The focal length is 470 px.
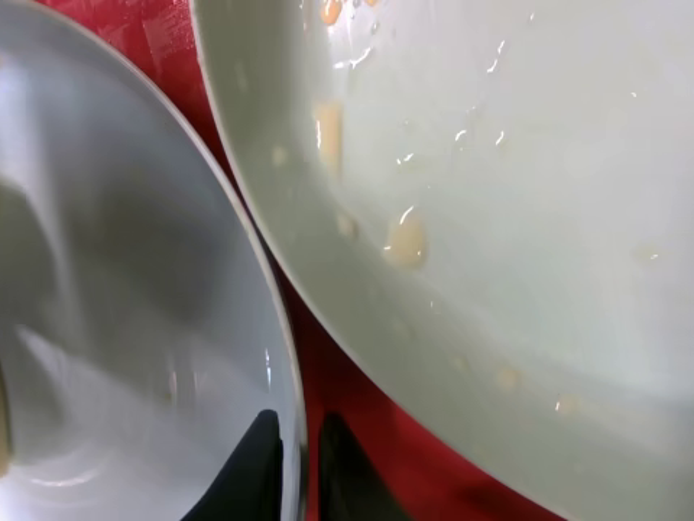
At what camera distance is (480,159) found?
8.8 centimetres

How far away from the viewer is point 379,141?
0.297 ft

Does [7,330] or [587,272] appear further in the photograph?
[7,330]

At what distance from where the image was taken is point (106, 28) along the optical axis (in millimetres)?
102

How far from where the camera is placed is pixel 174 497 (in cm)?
11.0

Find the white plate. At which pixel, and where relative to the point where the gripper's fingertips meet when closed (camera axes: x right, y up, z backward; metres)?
(535,217), offset (0.043, 0.042, 0.007)

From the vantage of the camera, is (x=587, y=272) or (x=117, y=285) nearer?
(x=587, y=272)

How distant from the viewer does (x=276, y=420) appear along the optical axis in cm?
8.6

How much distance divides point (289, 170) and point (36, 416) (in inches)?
3.93

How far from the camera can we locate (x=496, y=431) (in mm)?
86

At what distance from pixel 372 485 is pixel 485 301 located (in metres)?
0.042

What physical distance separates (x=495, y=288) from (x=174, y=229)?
0.067 meters

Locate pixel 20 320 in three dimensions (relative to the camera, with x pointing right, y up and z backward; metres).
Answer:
(-0.087, -0.016, -0.116)

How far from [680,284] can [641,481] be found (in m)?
0.035

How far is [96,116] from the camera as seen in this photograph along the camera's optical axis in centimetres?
10.0

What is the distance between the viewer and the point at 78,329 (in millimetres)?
112

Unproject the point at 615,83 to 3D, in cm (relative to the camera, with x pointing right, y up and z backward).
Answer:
(4.5, 3.0, -8.3)
